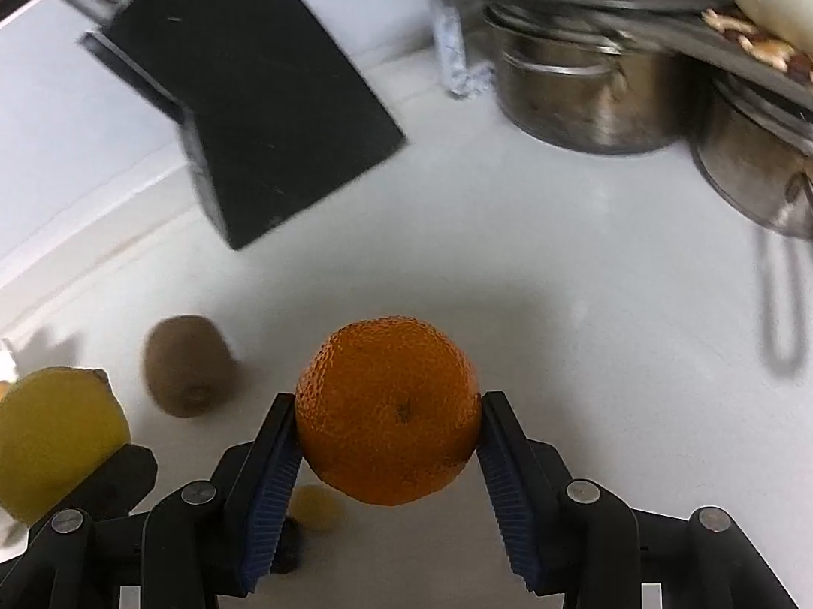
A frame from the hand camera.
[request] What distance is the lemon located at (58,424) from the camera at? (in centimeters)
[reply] Approx. 11.0 centimeters
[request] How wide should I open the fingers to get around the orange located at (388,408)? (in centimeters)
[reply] Approx. 4.3 centimeters
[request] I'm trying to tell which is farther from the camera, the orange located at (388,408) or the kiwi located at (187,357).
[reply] The kiwi
